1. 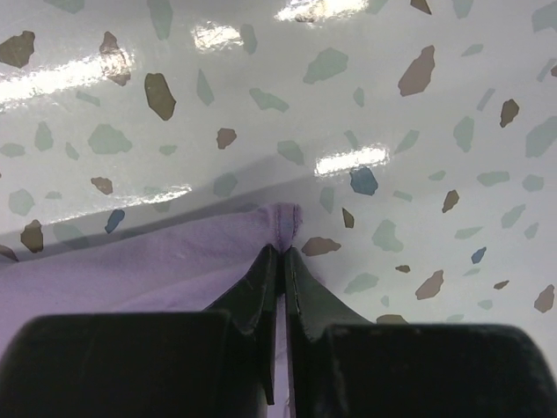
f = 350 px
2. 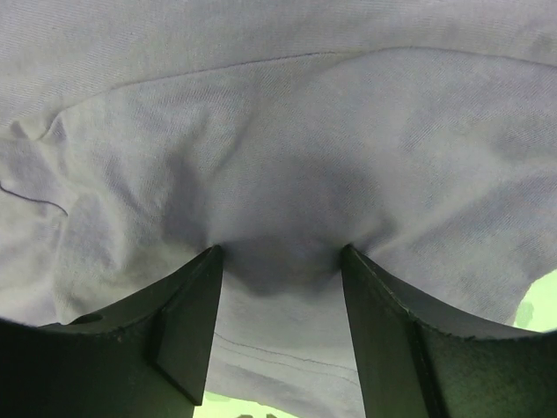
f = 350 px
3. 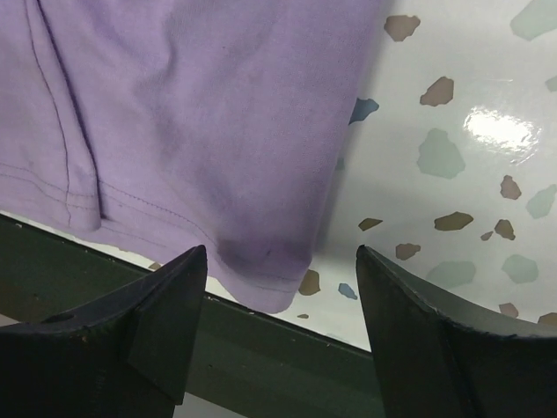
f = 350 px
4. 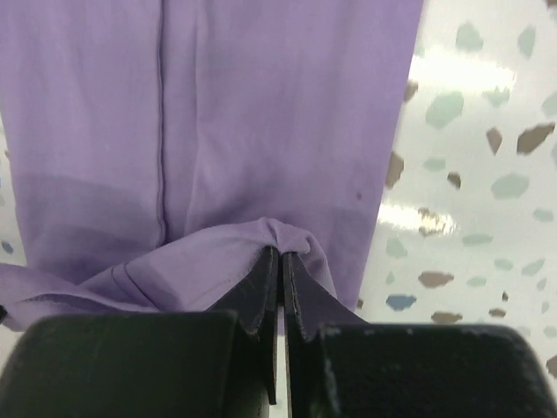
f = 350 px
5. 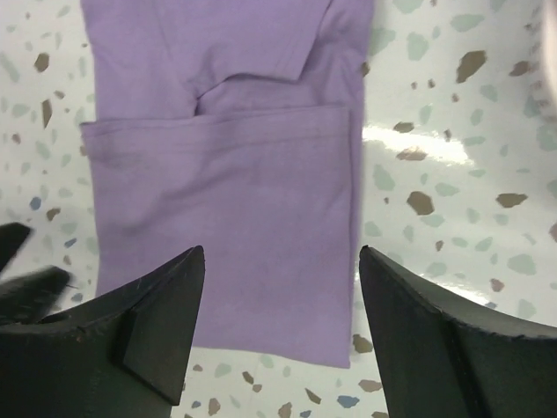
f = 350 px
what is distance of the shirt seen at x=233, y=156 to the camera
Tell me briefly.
About 11.4 inches from the camera.

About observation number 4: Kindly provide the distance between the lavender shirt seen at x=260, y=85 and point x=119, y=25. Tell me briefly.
3.3 inches

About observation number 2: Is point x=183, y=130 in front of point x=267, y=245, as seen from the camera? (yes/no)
yes

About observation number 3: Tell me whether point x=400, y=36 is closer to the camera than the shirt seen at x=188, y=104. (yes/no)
yes

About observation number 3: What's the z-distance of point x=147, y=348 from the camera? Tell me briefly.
Point x=147, y=348 sits about 3.3 inches away.

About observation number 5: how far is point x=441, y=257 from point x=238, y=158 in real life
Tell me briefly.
Close to 7.1 inches.

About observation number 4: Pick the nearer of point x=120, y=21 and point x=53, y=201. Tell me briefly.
Point x=120, y=21 is nearer.

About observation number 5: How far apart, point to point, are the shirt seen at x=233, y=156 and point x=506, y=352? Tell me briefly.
My estimate is 10.2 inches.

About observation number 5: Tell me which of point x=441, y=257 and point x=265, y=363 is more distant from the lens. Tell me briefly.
Point x=265, y=363 is further.

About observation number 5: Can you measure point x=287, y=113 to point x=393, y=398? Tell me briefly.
Approximately 8.6 inches.

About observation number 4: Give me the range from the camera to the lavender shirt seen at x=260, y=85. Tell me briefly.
It's about 7.3 inches away.

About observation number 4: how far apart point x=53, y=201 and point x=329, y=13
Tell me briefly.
That's roughly 8.0 inches.

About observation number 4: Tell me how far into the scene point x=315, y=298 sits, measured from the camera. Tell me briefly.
Around 3.5 inches.

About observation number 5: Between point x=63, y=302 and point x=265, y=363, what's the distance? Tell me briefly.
~8.7 inches

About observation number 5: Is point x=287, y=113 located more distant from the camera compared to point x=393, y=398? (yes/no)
yes

